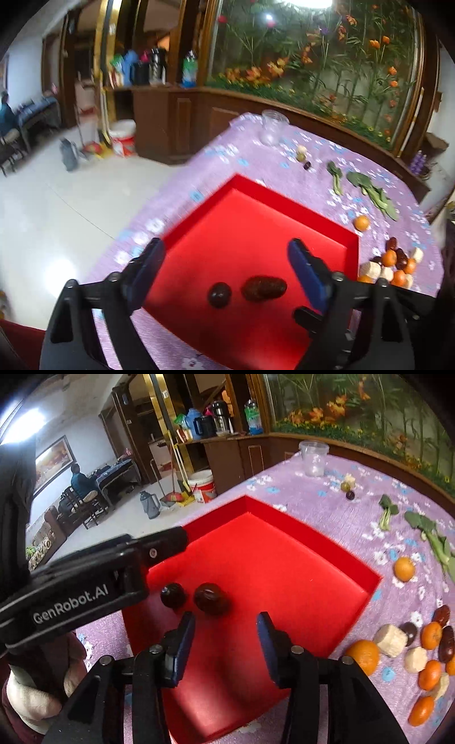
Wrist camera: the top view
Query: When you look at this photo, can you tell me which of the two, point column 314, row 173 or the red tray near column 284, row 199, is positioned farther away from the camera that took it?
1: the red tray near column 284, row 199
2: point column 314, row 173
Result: 2
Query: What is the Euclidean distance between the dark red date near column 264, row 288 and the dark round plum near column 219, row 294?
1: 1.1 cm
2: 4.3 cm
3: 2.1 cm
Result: 2
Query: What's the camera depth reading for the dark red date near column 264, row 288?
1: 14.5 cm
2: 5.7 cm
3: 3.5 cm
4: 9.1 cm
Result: 1
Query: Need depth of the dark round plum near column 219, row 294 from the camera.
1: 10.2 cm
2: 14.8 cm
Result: 2
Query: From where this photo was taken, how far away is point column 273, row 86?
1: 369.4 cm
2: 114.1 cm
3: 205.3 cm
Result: 2
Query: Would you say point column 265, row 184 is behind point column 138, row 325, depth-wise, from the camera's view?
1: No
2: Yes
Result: 2
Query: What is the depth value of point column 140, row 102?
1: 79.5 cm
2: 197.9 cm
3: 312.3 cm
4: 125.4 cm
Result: 4
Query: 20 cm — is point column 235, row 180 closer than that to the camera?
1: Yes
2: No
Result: 2
